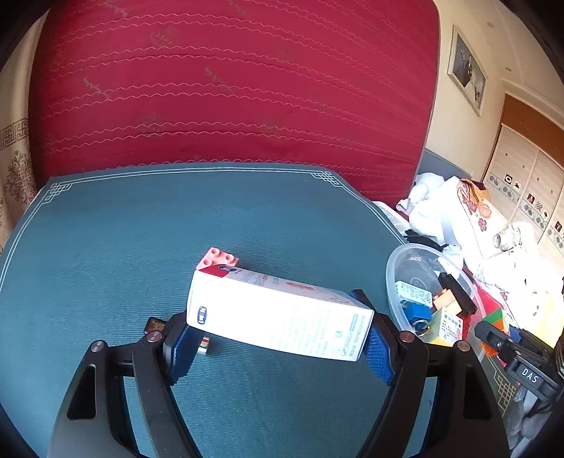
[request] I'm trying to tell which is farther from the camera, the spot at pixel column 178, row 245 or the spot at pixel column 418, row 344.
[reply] The spot at pixel column 178, row 245
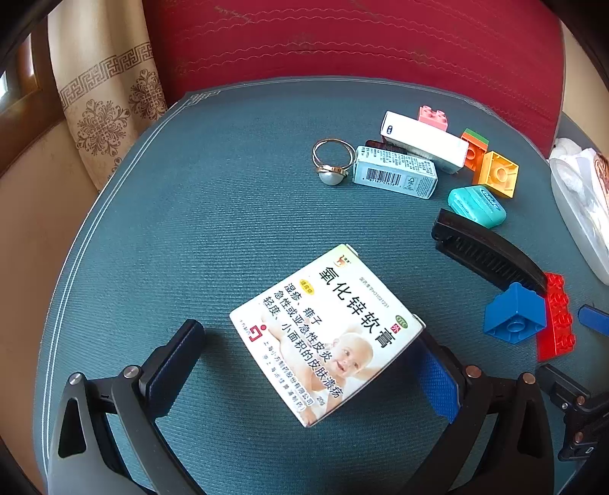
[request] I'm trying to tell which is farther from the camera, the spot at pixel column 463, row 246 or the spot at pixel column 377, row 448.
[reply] The spot at pixel column 463, row 246
